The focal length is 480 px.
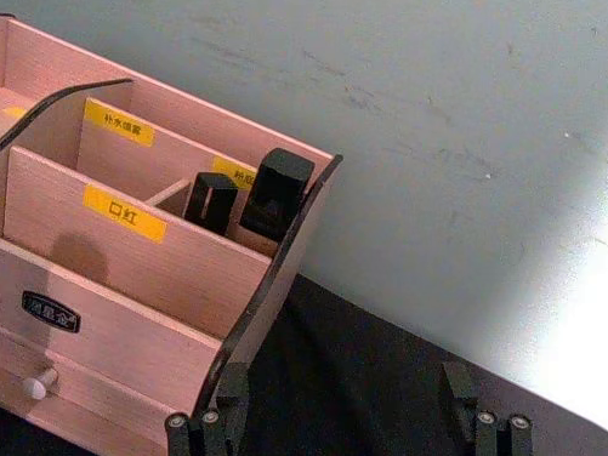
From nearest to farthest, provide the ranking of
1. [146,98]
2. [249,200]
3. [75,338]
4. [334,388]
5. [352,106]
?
[75,338]
[249,200]
[334,388]
[146,98]
[352,106]

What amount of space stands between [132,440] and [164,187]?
155 mm

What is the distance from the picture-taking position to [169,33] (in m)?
0.418

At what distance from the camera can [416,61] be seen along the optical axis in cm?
36.3

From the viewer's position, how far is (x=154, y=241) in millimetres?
264

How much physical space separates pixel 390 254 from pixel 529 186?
129mm

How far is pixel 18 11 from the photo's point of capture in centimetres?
45.7

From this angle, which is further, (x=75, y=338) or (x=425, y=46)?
(x=425, y=46)

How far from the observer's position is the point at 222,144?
355 mm

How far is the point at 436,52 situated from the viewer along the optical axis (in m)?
0.356

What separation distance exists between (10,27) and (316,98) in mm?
238

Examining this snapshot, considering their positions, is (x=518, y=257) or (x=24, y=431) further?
(x=518, y=257)

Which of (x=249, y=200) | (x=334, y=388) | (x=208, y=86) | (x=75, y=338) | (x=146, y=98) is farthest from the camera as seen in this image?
(x=208, y=86)

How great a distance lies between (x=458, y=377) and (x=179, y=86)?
371 mm

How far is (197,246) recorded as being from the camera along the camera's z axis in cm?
25.8

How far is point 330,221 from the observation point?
43.3 centimetres

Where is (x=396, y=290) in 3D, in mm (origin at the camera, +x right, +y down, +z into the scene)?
(85, 58, 438)

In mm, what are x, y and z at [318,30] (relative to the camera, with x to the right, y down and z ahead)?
(12, -157, 377)

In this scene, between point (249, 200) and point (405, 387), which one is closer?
point (249, 200)

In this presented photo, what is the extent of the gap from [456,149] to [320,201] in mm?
137

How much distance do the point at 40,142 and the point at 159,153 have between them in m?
0.068

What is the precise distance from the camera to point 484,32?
341 millimetres

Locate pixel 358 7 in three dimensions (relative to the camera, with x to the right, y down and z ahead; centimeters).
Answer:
(4.2, -16.9, 36.2)
